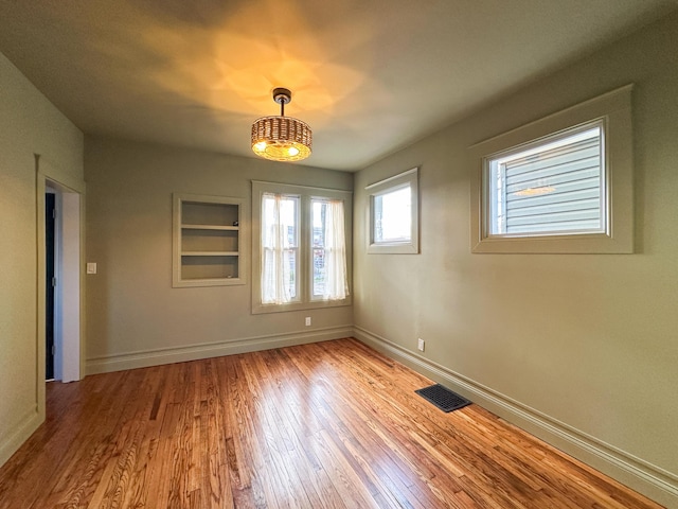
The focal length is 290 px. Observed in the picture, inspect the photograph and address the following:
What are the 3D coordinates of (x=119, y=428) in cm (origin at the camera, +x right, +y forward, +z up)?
(-172, 225, -136)

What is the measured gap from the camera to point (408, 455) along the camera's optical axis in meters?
1.96

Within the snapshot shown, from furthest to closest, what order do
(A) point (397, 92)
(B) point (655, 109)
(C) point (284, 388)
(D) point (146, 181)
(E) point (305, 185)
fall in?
(E) point (305, 185), (D) point (146, 181), (C) point (284, 388), (A) point (397, 92), (B) point (655, 109)

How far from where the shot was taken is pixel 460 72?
2.08 metres

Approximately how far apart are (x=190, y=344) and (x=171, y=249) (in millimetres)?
1212

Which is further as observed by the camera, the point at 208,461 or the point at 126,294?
the point at 126,294

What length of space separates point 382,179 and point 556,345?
270cm

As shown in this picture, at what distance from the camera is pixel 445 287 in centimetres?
299

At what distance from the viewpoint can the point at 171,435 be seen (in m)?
2.17

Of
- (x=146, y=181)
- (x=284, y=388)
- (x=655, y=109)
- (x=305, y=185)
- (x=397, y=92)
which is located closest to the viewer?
(x=655, y=109)

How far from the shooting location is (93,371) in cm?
322

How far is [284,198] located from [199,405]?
274 cm

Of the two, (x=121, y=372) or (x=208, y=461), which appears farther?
(x=121, y=372)

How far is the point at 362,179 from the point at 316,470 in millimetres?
3632

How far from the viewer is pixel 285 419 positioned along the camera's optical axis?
2.39m

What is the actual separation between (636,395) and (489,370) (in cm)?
96

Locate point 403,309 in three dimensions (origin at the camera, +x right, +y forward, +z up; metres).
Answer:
(0.80, 3.60, -0.68)

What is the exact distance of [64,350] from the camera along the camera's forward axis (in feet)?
9.93

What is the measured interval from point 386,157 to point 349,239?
1391mm

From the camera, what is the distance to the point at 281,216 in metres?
4.13

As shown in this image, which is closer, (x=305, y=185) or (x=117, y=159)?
(x=117, y=159)

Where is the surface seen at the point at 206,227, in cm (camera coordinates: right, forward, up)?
(-172, 372, 35)

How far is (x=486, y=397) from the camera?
2553 millimetres
